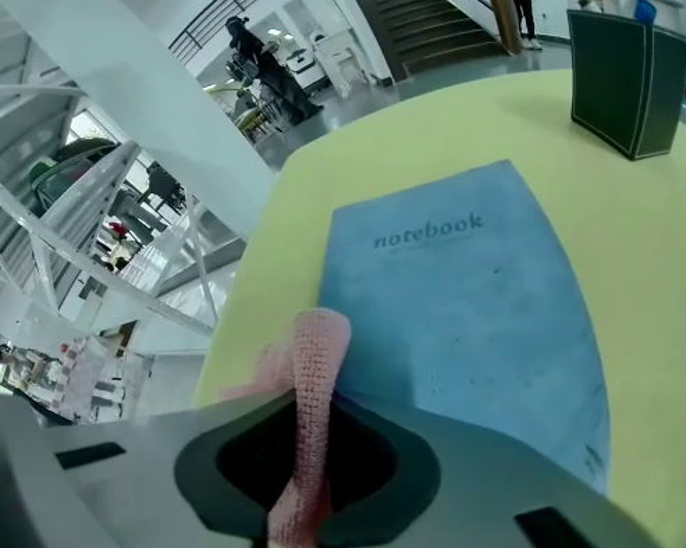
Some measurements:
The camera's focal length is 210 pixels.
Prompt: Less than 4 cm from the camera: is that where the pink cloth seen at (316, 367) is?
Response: No.

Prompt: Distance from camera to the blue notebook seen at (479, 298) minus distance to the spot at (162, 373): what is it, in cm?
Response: -117.2

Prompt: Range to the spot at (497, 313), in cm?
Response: 9.3

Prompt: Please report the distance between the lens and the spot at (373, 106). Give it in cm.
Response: 160.5

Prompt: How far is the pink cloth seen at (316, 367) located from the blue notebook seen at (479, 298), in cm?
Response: 8.9

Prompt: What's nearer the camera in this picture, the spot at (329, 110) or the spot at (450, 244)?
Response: spot at (450, 244)

